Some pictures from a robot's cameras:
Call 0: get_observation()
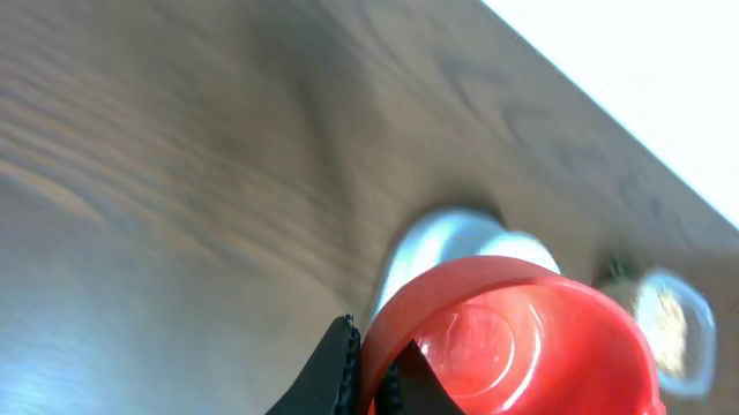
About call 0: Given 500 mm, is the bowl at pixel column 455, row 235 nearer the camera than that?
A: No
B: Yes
B: Yes
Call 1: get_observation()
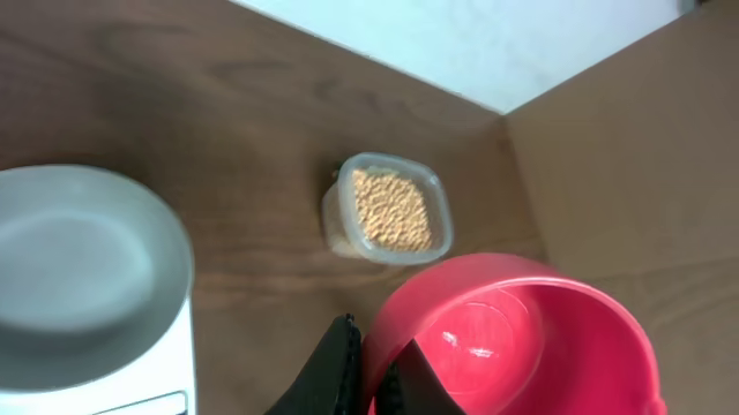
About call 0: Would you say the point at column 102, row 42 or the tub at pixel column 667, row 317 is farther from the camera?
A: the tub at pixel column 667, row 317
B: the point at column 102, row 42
A: the tub at pixel column 667, row 317
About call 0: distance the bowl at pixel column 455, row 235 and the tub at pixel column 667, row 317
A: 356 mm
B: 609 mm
A: 356 mm
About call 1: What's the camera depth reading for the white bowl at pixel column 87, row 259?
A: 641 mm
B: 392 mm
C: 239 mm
C: 239 mm
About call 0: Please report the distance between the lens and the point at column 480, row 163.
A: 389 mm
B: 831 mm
A: 389 mm
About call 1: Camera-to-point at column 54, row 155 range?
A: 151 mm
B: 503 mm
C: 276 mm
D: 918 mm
C: 276 mm
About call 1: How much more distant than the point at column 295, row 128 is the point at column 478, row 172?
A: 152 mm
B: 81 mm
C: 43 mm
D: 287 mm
D: 287 mm
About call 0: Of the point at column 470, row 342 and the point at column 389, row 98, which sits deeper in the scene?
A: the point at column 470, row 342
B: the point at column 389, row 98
B: the point at column 389, row 98
